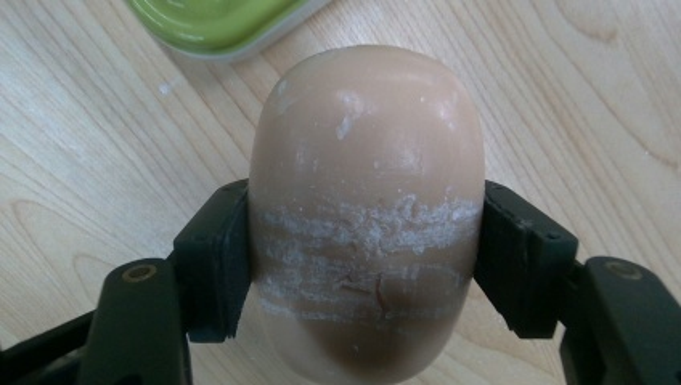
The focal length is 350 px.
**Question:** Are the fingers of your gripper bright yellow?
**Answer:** No, they're black.

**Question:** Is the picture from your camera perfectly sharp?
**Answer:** No, it's slightly soft and grainy.

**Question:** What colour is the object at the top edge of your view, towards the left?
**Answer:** It is green with a pale, whitish rim.

**Question:** Checking: how far is the tan soap bar at pixel 365,210 from my camera right now?
**Answer:** Around 68 mm.

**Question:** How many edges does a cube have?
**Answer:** A cube has twelve edges.

